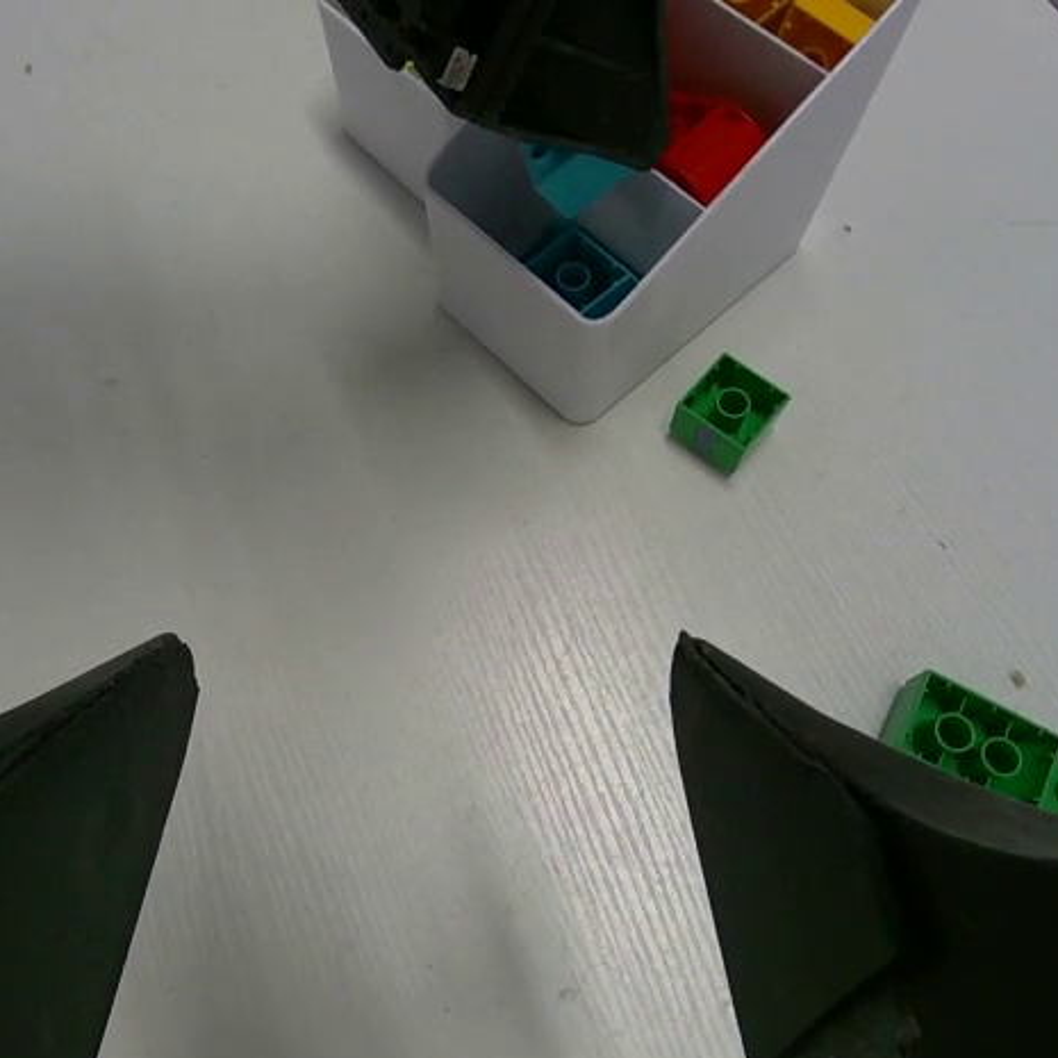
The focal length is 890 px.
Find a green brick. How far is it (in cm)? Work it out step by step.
Location: (729, 410)
Endpoints: (696, 452), (756, 374)
Size in the image = √((756 − 696)² + (452 − 374)²) = 98 px
True size ≈ 3.8 cm
Distance = focal length × true size / size in the image = 890 × 3.8 / 98 = 34.5 cm
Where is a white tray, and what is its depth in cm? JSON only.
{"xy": [699, 260], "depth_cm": 31.3}
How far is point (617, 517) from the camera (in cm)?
35.0
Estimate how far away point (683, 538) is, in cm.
34.6
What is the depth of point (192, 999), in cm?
29.2
